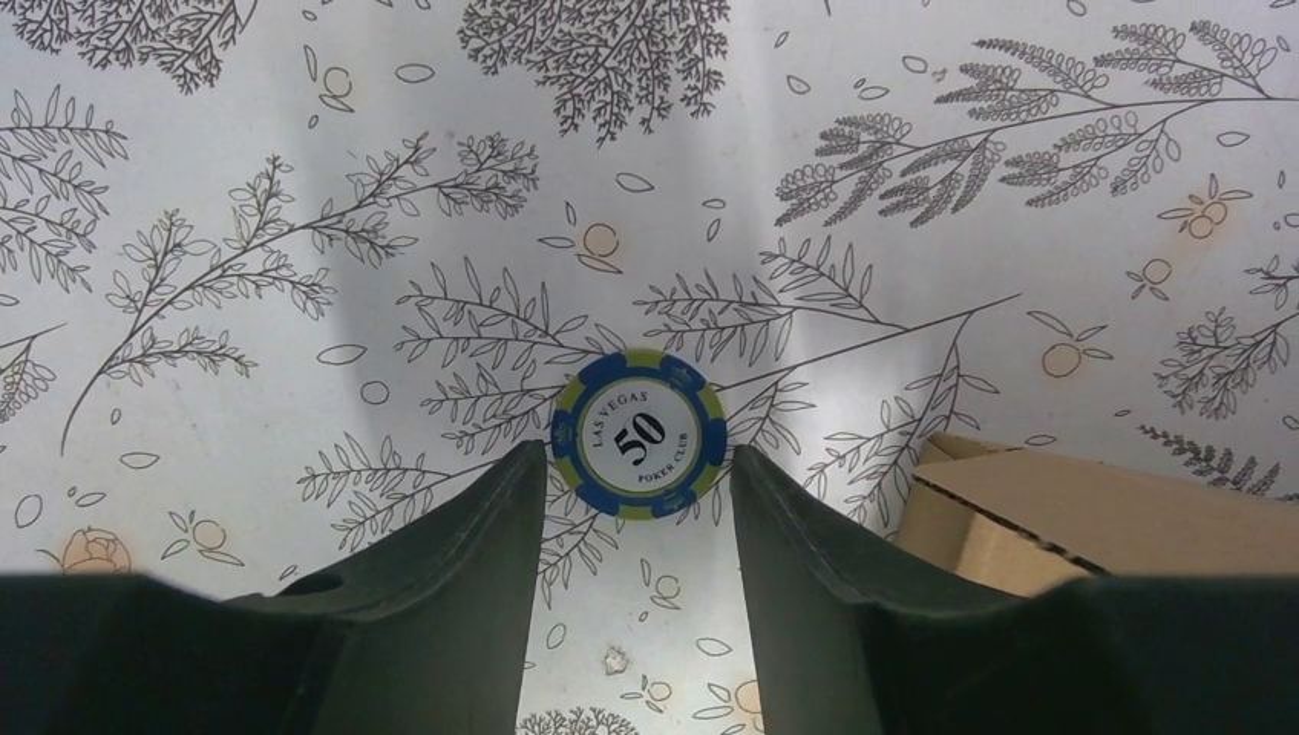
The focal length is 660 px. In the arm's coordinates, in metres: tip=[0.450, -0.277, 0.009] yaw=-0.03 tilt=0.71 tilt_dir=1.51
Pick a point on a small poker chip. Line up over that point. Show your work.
Small poker chip: pixel (638, 424)
Spot straight below the gripper: (643, 454)
Error right in the image ≈ -0.001 m
Error up in the image ≈ 0.007 m
Image right, in the arm's axes = (cos(yaw), sin(yaw)) = (cos(-0.03), sin(-0.03)) = (1.000, -0.030)
Image up, in the arm's axes = (-sin(yaw), cos(yaw)) = (0.030, 1.000)
Move = error right × image right + error up × image up = -0.001 × (1.000, -0.030) + 0.007 × (0.030, 1.000) = (-0.001, 0.007) m
Goal = tip + move = (0.450, -0.277) + (-0.001, 0.007) = (0.449, -0.270) m
Distance to move = √((-0.001)² + 0.007²) = 0.007 m
Lined up before the move (within 0.02 m)? 0.007 < 0.02, so yes
